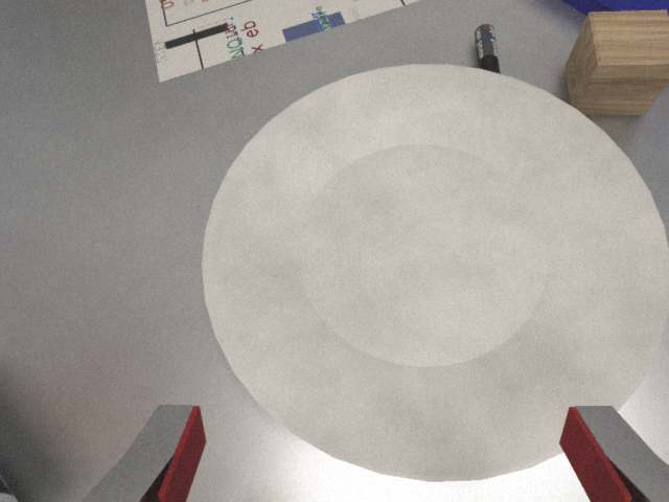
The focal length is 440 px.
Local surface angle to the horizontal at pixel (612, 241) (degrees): 21°
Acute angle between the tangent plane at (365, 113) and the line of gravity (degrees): 69°
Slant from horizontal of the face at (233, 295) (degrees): 21°
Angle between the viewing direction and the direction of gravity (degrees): 26°
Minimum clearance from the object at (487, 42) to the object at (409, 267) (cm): 1.1 cm
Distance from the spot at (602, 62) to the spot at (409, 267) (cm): 16.7 cm
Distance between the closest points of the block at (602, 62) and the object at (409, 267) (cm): 1.4 cm
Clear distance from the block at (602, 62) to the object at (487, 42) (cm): 4.7 cm
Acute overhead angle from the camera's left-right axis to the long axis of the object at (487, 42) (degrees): 87°
